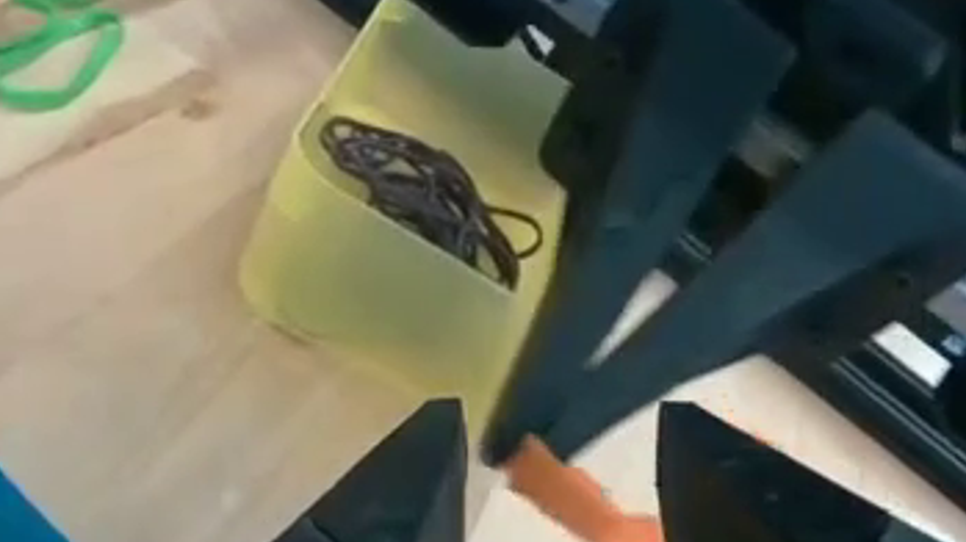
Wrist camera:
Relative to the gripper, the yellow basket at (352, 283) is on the left.
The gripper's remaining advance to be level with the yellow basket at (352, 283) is 177mm.
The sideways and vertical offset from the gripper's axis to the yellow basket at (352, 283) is 50mm to the left and 47mm down.
